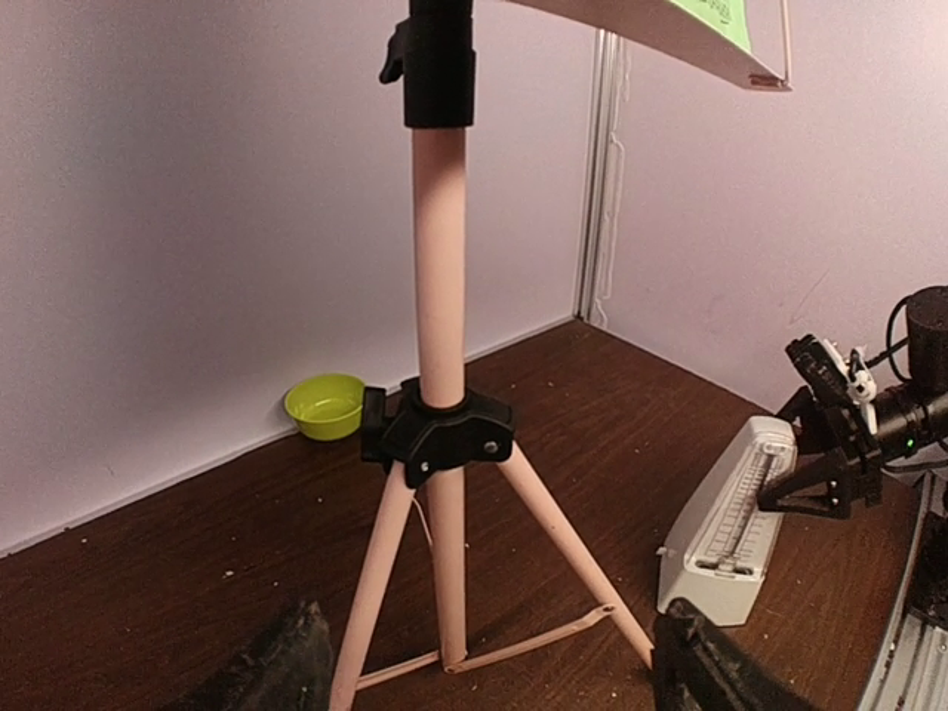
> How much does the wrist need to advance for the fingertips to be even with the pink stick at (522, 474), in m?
~0.129 metres
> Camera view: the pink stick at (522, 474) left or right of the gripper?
right
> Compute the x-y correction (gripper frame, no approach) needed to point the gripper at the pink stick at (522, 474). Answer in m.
right by 0.014 metres, down by 0.054 metres
